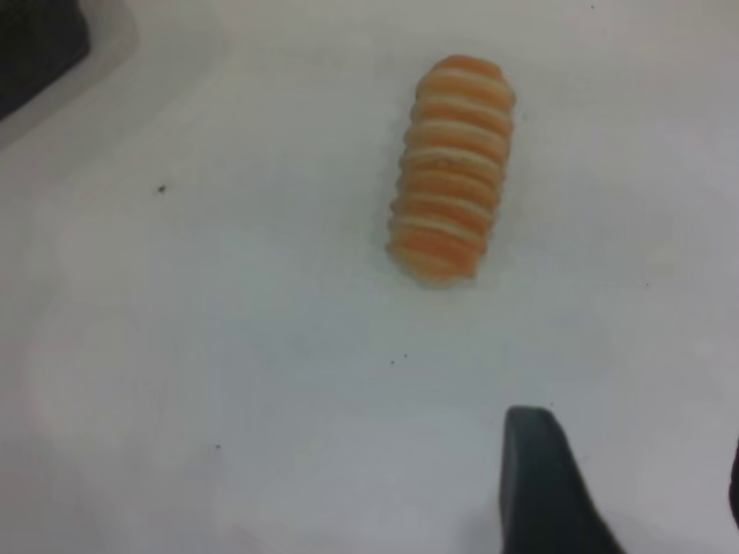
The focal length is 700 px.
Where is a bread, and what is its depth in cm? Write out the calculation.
Location: (457, 137)
Endpoints: (430, 283), (474, 58)
Size in pixels = sqrt((474 - 430)^2 + (283 - 58)^2) = 229 px
Real size: about 14.7 cm
Depth = focal length * real size / size in pixels = 700 * 14.7 / 229 = 44.9 cm
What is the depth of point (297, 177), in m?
0.462
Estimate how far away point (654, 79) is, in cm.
46.8
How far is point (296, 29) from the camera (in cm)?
50.0
